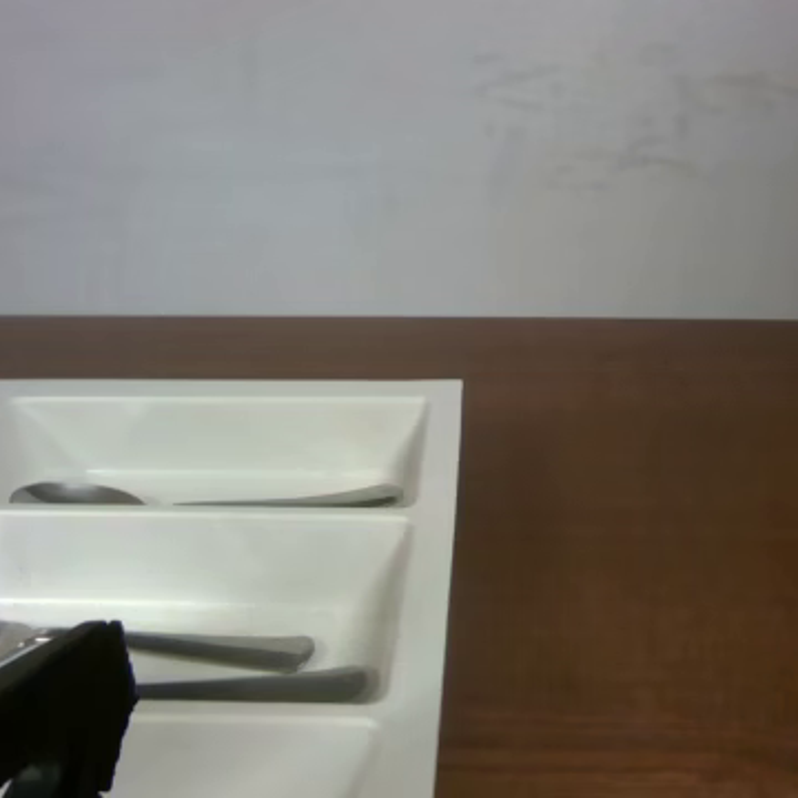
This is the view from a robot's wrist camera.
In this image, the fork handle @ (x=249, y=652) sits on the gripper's left.
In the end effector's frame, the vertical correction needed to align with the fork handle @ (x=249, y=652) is 0.16 metres down.
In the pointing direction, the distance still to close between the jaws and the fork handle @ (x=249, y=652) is 0.16 metres.
